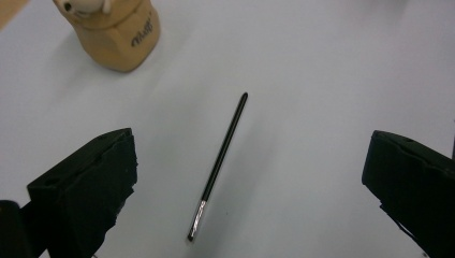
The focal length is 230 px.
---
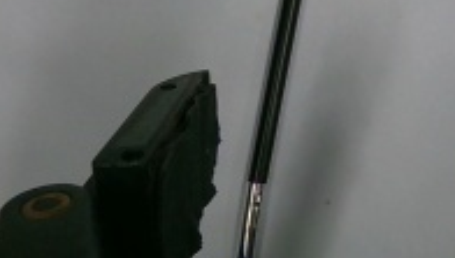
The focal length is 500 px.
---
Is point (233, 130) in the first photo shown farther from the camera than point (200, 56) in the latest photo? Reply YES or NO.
YES
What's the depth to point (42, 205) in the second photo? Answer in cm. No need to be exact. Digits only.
7
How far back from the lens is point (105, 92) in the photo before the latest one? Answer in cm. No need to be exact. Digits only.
24
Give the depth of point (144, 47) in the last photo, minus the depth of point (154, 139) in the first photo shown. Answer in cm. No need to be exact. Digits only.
-6
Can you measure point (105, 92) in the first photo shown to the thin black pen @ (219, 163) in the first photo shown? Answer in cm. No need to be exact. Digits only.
14
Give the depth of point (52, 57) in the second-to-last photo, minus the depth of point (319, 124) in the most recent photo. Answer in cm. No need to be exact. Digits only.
10
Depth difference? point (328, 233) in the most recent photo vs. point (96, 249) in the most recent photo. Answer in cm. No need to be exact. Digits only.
9
